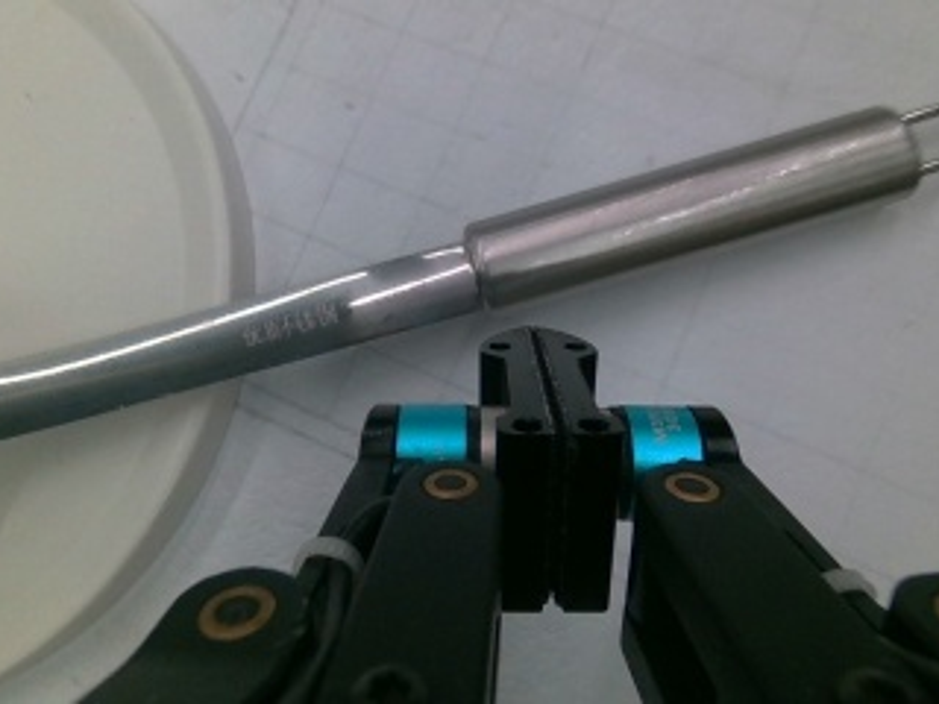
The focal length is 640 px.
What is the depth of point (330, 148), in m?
0.165
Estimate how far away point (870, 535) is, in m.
0.144
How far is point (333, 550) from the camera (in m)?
0.065
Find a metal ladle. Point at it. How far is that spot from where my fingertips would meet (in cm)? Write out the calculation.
Where the fingertips would meet: at (524, 393), depth ≈ 11.4 cm
Metal ladle: at (435, 288), depth ≈ 14.2 cm
Forward = object depth - fingertip depth = 14.2 - 11.4 = 2.8 cm
Right of the fingertips ≈ -1.7 cm
Down from the fingertips ≈ -2.1 cm
Distance = √(forward² + right² + down²) = √(2.8² + (-1.7)² + (-2.1)²) = 3.9 cm
